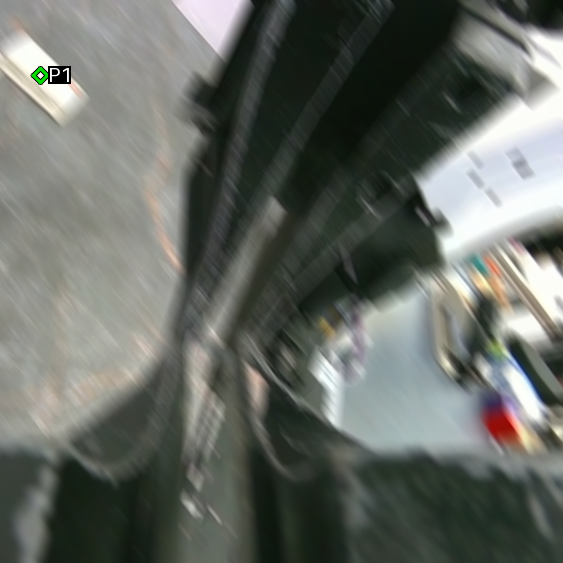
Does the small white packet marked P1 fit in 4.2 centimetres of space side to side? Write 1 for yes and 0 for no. 1
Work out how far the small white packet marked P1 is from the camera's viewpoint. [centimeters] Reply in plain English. Looking through the camera, the small white packet marked P1 is about 34.8 centimetres away.
